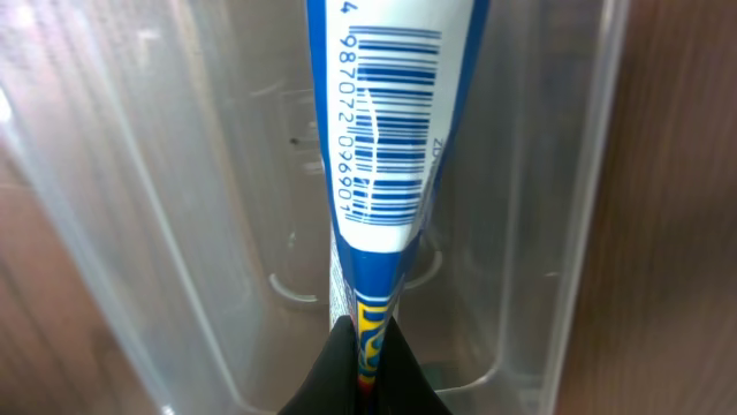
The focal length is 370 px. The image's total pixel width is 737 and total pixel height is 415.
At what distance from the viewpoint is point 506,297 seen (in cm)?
24.3

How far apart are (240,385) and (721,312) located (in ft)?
1.130

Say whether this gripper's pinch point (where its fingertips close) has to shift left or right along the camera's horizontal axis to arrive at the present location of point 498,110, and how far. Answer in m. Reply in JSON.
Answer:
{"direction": "right", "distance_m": 0.067}

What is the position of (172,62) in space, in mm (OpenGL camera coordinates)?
(-86, 64, -165)

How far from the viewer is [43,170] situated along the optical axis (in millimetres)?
182

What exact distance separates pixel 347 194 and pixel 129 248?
19.0 cm

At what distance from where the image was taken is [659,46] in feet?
0.586

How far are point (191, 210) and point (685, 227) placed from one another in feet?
0.956

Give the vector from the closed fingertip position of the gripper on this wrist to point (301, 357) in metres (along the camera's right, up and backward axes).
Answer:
(-0.043, -0.068, -0.157)

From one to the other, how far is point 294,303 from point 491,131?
151 mm

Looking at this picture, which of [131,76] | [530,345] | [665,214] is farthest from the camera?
[530,345]

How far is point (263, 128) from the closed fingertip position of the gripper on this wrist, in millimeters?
123

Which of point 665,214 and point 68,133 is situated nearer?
point 68,133

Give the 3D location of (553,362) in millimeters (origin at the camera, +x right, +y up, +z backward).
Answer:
(139, -116, -274)

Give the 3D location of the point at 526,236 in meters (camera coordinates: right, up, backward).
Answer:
(0.097, -0.019, -0.223)

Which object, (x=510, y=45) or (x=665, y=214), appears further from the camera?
(x=665, y=214)

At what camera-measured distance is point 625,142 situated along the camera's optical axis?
0.656 ft

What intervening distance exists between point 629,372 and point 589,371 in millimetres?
34

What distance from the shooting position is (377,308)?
7.0 centimetres

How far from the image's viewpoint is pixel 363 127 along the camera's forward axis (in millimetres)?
61

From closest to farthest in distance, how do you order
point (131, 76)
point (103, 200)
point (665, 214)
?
point (131, 76) < point (103, 200) < point (665, 214)

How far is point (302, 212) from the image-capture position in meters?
0.203

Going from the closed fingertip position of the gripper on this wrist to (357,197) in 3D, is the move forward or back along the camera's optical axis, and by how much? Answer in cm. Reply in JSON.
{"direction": "back", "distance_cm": 3.0}

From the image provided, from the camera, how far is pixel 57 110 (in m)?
0.170

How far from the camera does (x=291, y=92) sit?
0.175 metres

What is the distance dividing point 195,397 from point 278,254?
0.136 metres

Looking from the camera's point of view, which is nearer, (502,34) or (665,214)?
(502,34)
